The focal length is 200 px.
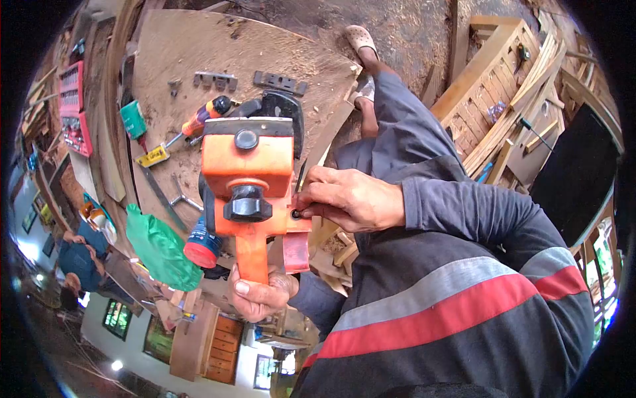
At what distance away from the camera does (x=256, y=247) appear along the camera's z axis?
8.19 inches

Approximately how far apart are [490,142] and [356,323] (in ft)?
3.028

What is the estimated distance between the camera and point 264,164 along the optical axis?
15.5cm

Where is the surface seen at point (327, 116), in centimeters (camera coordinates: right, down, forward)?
(1.1, -13.4, 29.5)

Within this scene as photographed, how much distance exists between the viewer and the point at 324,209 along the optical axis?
0.833 ft

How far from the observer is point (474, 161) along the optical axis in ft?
2.329

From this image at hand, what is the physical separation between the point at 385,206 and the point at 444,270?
0.339ft

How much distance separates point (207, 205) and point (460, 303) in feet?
0.913

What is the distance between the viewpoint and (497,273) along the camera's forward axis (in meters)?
0.137

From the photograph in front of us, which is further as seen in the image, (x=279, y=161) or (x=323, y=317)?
(x=323, y=317)

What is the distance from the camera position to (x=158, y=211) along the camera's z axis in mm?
481

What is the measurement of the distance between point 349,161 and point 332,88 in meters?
0.424

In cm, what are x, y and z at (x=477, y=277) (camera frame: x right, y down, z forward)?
(16.0, 7.5, 15.0)

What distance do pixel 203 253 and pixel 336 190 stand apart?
374 millimetres

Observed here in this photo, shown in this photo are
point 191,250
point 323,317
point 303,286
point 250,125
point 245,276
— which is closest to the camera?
point 250,125

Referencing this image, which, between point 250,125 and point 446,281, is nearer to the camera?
point 250,125

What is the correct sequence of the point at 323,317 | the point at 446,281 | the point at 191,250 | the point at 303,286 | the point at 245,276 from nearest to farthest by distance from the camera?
1. the point at 446,281
2. the point at 245,276
3. the point at 303,286
4. the point at 323,317
5. the point at 191,250

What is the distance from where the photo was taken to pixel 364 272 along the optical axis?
1.119 ft

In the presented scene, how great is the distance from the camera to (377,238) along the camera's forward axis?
324mm

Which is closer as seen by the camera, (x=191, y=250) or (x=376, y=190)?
(x=376, y=190)

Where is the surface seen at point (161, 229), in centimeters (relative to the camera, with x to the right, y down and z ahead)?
(-49.2, 8.1, 48.8)

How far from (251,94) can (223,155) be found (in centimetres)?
18.7

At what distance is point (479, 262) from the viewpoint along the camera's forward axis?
0.538ft
